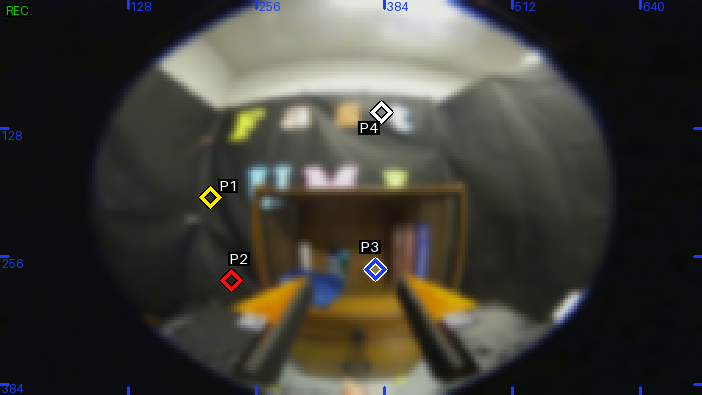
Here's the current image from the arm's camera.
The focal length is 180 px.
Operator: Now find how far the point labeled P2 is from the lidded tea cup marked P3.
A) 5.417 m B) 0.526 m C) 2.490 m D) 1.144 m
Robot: D
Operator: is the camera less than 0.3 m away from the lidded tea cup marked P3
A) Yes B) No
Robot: B
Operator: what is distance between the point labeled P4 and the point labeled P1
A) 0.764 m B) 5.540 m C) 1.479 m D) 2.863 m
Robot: C
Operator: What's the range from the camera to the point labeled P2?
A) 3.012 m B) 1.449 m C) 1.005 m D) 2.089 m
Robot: C
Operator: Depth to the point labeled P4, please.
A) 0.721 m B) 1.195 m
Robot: B
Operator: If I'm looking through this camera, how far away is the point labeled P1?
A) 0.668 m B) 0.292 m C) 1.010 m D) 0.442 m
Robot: C
